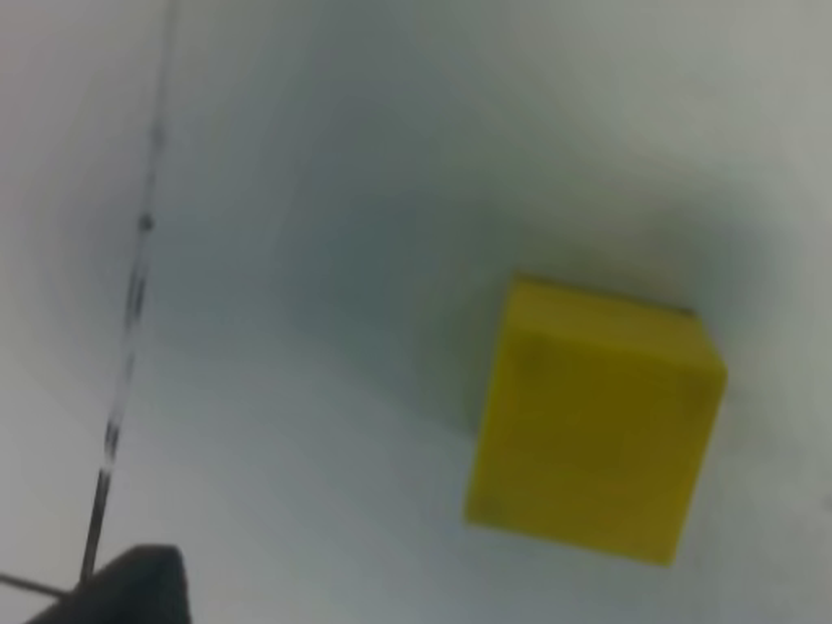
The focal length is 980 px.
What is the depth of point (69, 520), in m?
0.191
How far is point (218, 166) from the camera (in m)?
0.172
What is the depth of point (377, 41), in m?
0.164
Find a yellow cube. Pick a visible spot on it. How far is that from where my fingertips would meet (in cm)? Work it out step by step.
Where the fingertips would meet: pixel (555, 581), depth ≈ 12.4 cm
Yellow cube: pixel (595, 423), depth ≈ 14.9 cm
Ahead = object depth - fingertip depth = 14.9 - 12.4 = 2.5 cm
Right of the fingertips ≈ 0.7 cm
Down from the fingertips ≈ -1.8 cm
Total distance = √(ahead² + right² + down²) = √(2.5² + 0.7² + (-1.8)²) = 3.2 cm
